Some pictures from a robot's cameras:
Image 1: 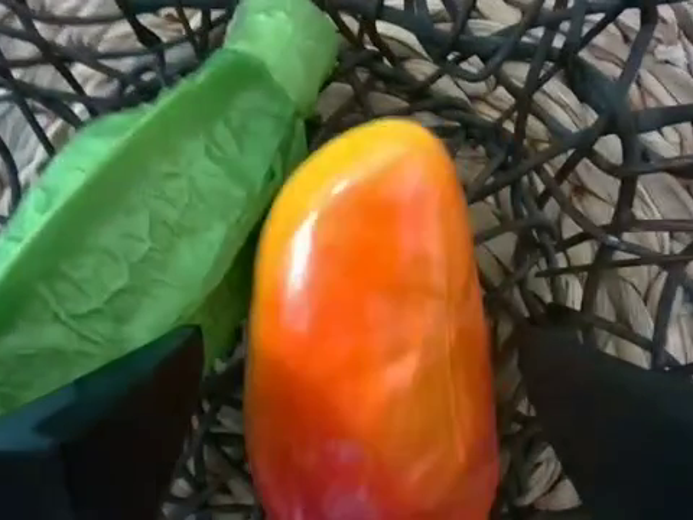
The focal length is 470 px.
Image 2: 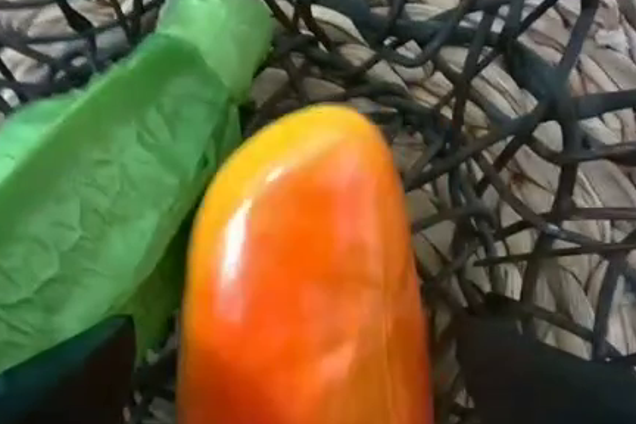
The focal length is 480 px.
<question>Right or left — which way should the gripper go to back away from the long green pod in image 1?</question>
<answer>right</answer>
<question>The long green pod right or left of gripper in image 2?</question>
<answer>left</answer>
